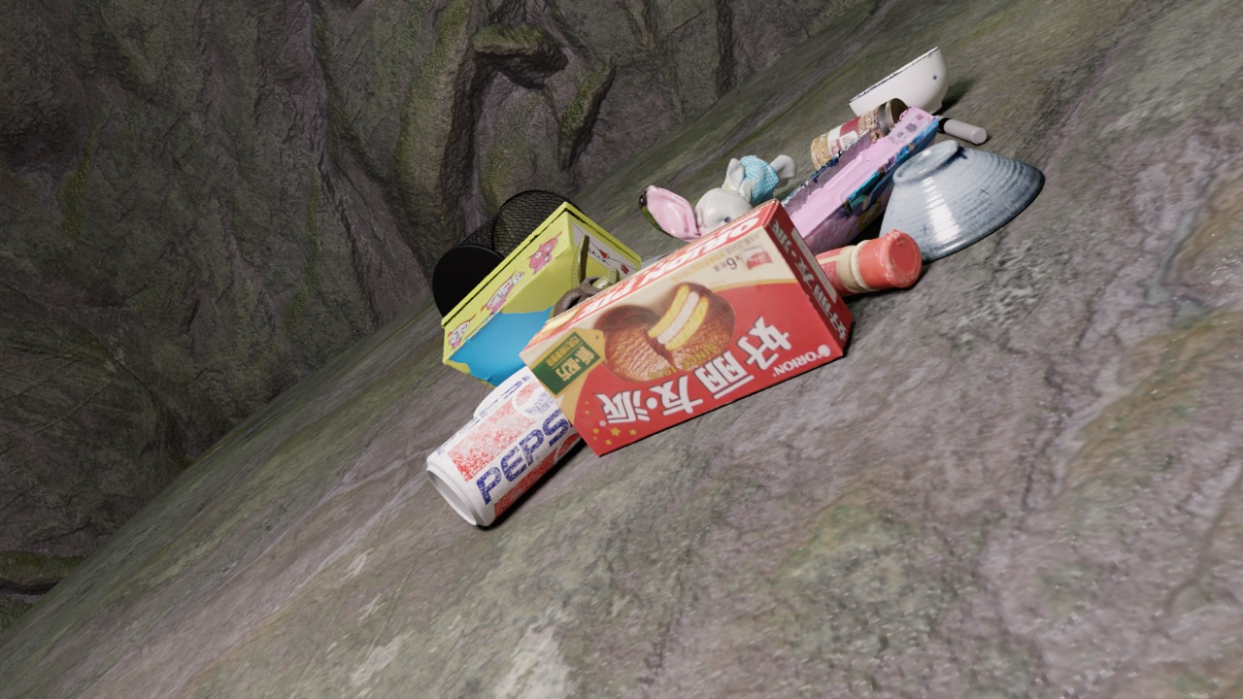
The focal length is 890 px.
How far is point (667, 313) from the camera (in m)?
0.660
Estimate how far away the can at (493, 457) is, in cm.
78.1
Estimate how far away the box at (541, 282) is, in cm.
99.9
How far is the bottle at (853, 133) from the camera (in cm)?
100.1
